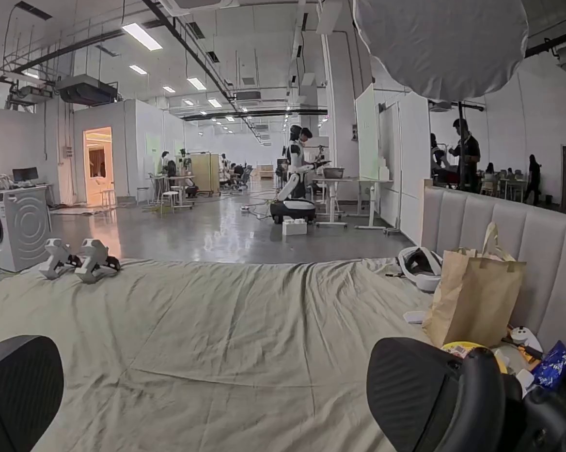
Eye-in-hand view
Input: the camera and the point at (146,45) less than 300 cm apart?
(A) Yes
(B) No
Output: B
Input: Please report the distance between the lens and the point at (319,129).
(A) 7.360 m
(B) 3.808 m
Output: A
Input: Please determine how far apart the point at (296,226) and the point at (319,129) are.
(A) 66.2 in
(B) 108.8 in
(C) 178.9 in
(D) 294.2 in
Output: C
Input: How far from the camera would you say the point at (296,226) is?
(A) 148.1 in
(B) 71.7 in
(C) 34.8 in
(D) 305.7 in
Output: A
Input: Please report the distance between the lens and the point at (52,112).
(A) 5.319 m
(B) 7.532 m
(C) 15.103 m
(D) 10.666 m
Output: A
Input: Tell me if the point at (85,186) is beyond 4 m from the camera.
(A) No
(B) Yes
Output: B
